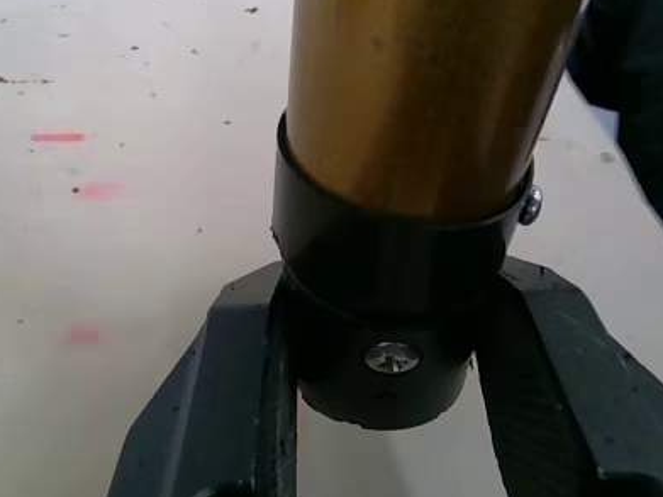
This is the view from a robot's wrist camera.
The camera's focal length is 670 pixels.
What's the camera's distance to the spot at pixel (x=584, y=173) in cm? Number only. 16.8
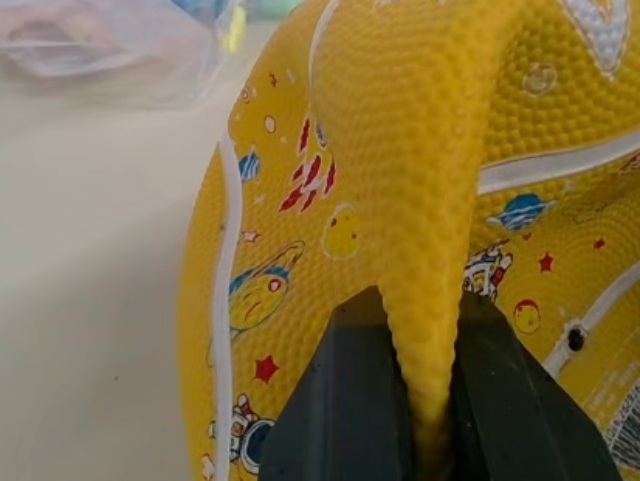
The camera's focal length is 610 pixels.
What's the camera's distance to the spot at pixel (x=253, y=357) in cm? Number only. 11.1
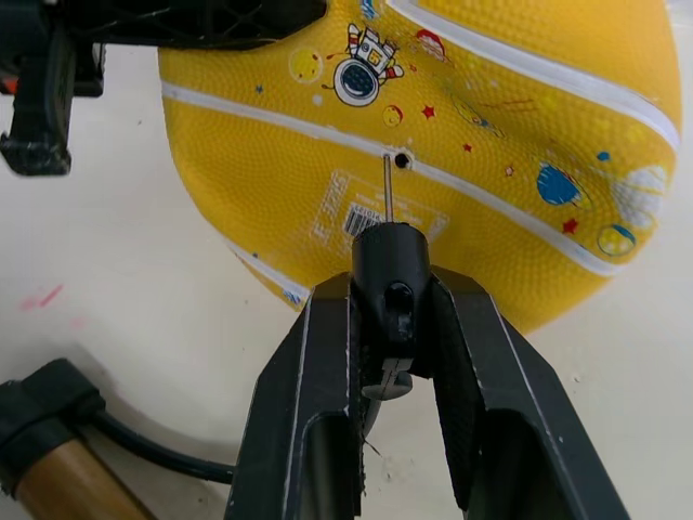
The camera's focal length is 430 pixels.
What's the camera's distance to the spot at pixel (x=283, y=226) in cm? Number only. 16.6
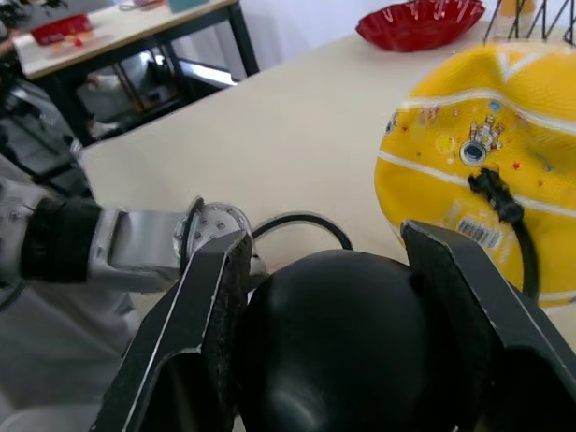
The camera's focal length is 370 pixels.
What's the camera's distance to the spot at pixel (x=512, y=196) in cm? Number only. 22.5
